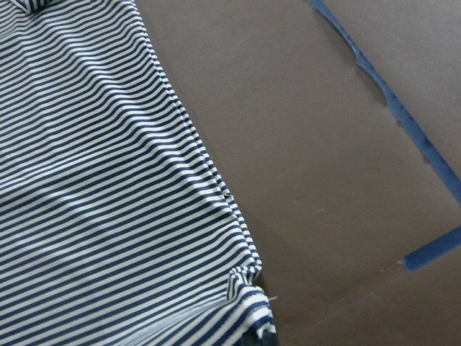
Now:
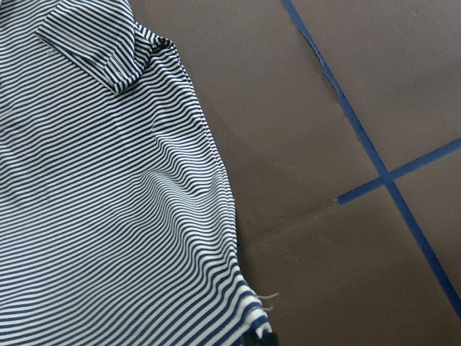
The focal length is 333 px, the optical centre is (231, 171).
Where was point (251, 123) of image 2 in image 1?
[253, 143]
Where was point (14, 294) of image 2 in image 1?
out of view
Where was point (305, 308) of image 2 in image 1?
out of view
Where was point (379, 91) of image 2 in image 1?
[447, 88]
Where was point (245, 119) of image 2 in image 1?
[243, 137]
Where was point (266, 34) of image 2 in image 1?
[268, 17]
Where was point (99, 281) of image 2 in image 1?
out of view
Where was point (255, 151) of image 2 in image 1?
[261, 185]
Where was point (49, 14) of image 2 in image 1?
out of view
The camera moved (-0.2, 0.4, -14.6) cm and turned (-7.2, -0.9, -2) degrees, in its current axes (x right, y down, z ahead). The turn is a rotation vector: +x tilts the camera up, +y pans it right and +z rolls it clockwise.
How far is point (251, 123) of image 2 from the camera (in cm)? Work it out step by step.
Match in image 1: (253, 143)
Lens distortion: small
Corrected for the turn = (253, 143) rotated by (7.2, 0.9, 2) degrees = (260, 101)
Shift in y = 101 - 123 = -22 px
Pixels from centre = 101 - 171 = -70 px
Depth = (focal length * move down - pixels from centre * move ahead) / shift = (333 * 0.4 - (-70) * (-14.6)) / (-22) = (133.2 - 1022) / (-22) = -888.8 / (-22) = 40.4 cm
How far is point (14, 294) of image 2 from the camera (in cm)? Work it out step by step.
Match in image 1: out of view, so can't triangulate
Depth: about 36.1 cm
